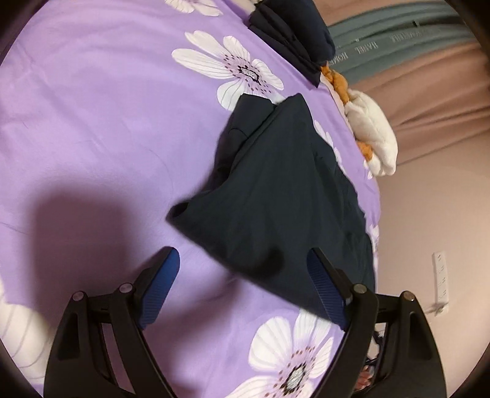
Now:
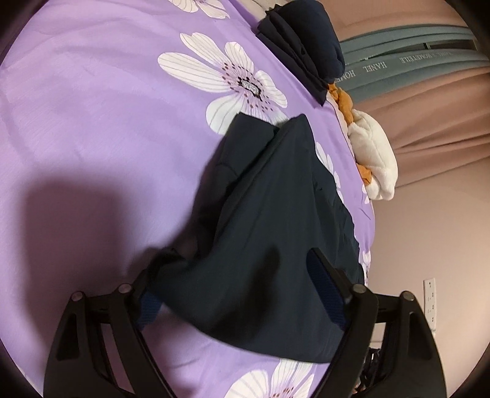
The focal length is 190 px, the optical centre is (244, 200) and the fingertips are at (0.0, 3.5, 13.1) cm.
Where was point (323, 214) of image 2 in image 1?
[325, 177]
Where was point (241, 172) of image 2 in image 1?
[250, 134]
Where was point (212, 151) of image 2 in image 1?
[225, 122]
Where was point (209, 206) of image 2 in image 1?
[225, 159]
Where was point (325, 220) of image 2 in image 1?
[327, 183]
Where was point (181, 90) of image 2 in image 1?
[195, 78]
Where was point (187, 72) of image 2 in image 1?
[197, 64]
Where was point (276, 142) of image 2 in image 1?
[275, 113]
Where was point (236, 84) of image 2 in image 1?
[237, 72]
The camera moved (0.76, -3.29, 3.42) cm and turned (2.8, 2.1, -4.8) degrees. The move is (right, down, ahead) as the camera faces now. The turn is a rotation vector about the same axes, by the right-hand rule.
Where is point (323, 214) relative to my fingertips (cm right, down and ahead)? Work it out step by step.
In image 1: (325, 177)
Lens distortion: too large to triangulate
Estimated depth ≈ 24.6 cm
Right of the camera ≈ 10.9 cm
Down from the camera ≈ 1.9 cm
From the fingertips = (right, down, depth) - fingertips = (10.9, 1.9, 24.6) - (0.0, 3.5, 13.1) = (10.9, -1.6, 11.5) cm
If I closed now, would that point be between the fingertips? no
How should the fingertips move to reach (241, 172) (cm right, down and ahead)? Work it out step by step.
In image 1: (250, 134)
Lens distortion: too large to triangulate
Estimated depth ≈ 15.7 cm
Right of the camera = (x - centre x) · depth / focal length = (241 - 244) · 15.7 / 190 = -0.2 cm
Down from the camera = (y - centre y) · depth / focal length = (172 - 200) · 15.7 / 190 = -2.3 cm
From the fingertips = (right, down, depth) - fingertips = (-0.2, -2.3, 15.7) - (0.0, 3.5, 13.1) = (-0.2, -5.8, 2.6) cm
If I closed now, would that point be between the fingertips? no
